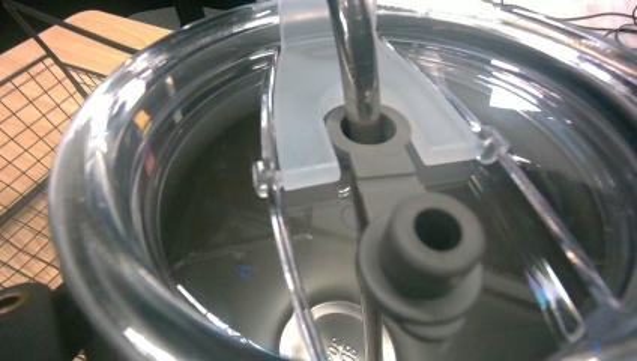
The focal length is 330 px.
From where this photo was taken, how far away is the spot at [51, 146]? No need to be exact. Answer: 30 centimetres
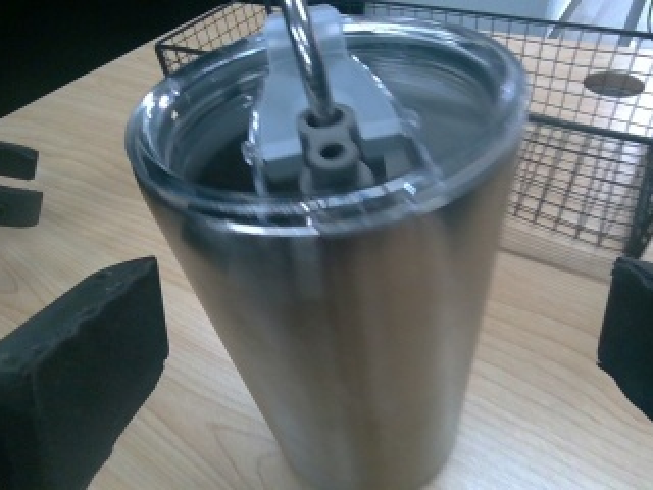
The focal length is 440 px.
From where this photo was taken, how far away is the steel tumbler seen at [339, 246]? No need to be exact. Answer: 7 centimetres
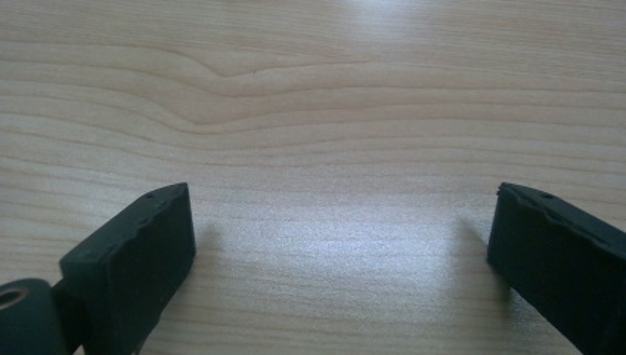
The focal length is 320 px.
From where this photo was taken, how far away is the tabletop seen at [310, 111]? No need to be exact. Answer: 12 centimetres
